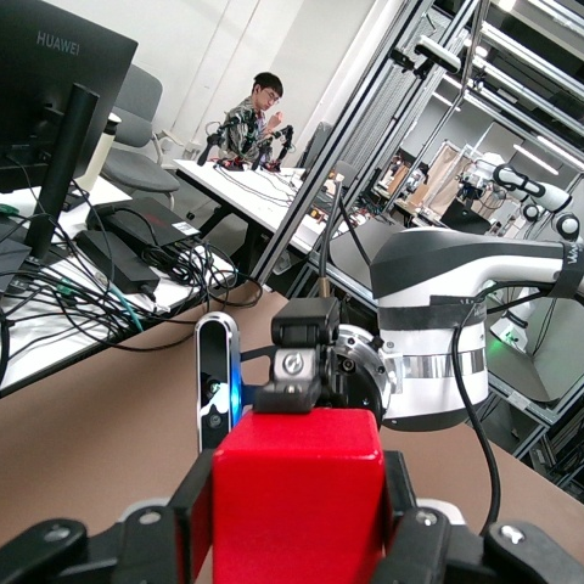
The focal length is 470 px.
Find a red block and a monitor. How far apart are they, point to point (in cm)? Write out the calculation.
Red block: pixel (297, 479), depth ≈ 13.4 cm
Monitor: pixel (29, 73), depth ≈ 71.9 cm
Offset across the image ≈ 60.2 cm
Depth offset = 71.9 - 13.4 = 58.5 cm
Distance = √(offset across the image² + depth offset²) = √(60.2² + 58.5²) = 83.9 cm
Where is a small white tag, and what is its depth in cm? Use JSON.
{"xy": [522, 402], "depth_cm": 204.9}
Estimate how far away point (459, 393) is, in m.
0.38
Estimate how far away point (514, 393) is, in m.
2.05
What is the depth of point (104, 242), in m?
1.01
